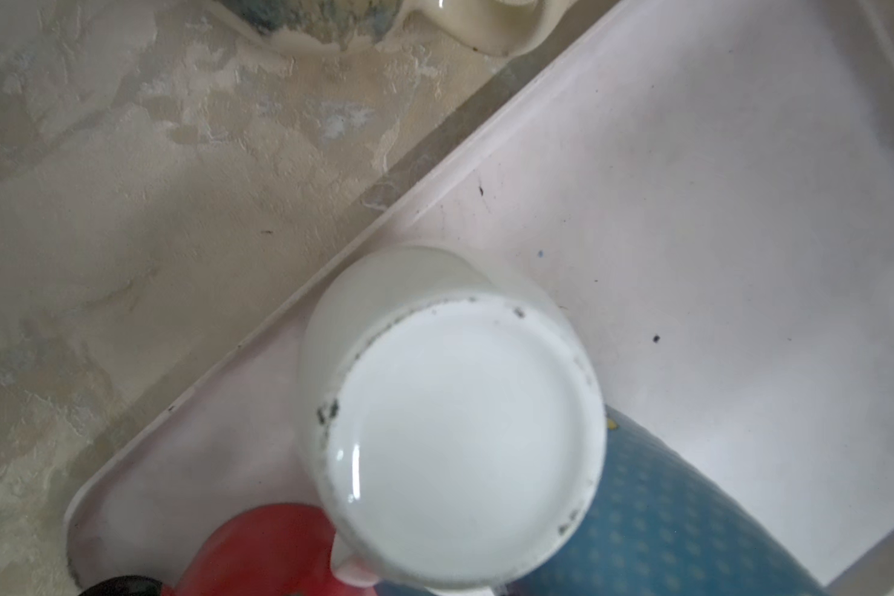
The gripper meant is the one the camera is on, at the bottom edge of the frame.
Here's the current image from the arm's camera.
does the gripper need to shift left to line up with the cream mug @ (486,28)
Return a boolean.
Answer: False
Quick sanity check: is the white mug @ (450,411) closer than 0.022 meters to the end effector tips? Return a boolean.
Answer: False
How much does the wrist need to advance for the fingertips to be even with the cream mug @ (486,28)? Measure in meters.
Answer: About 0.114 meters along the axis.
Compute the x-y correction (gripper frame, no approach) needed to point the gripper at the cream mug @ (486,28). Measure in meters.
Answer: You'd move 0.029 meters right and 0.118 meters up.
